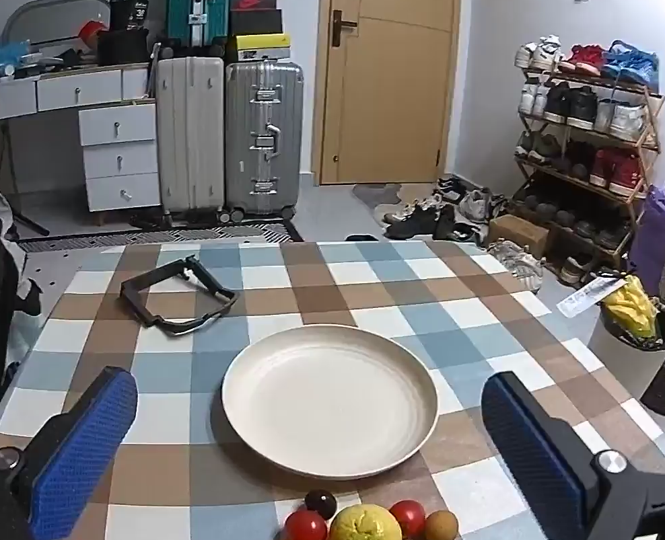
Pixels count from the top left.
The distance from the camera to point (158, 238) is one hundred seventy centimetres.
The camera is separated from point (567, 93) by one hundred thirty-eight centimetres.
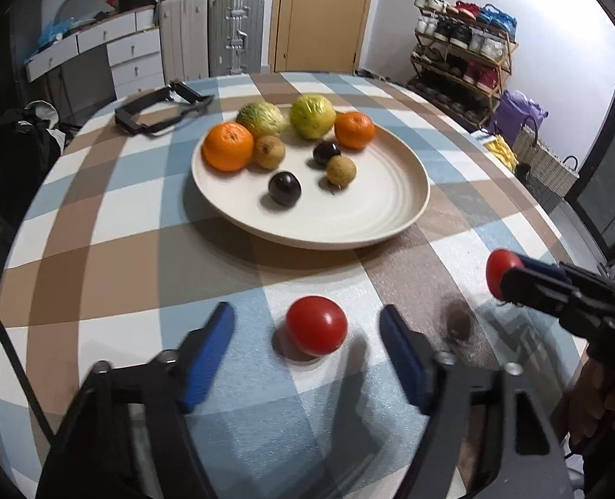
The distance from the camera to point (249, 40) is one hundred fourteen centimetres.
The camera is separated from point (405, 147) by twenty-two centimetres.
